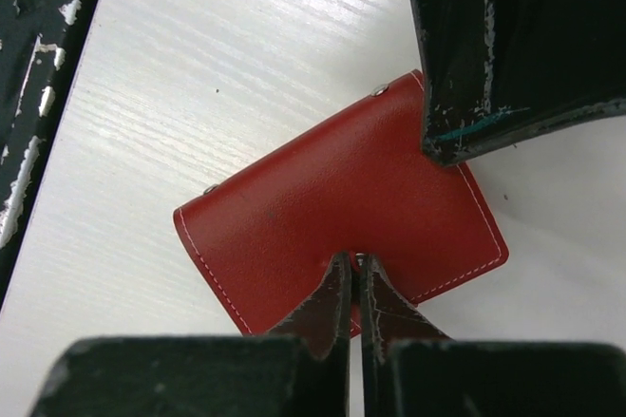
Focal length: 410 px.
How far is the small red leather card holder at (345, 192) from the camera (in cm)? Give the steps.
Physical size ~ 9.9 cm
Edges: (214, 292), (463, 164)
Size in the image = sqrt((463 - 214)**2 + (292 - 164)**2) = 280 px
Distance from the camera = focal length * physical size / size in the image = 410 * 9.9 / 280 = 14.5 cm
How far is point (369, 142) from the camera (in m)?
0.142
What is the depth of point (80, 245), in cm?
16.4
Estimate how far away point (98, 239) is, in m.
0.164
